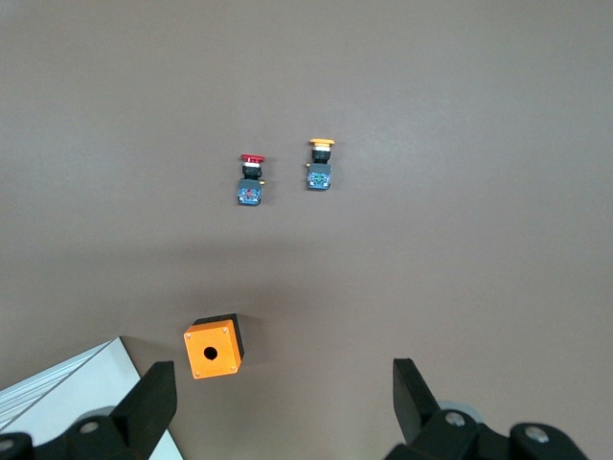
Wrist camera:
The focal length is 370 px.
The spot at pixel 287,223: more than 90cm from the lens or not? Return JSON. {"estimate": false}
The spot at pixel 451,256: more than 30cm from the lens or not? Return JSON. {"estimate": true}
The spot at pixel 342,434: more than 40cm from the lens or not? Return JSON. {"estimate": true}
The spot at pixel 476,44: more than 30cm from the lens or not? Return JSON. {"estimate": true}
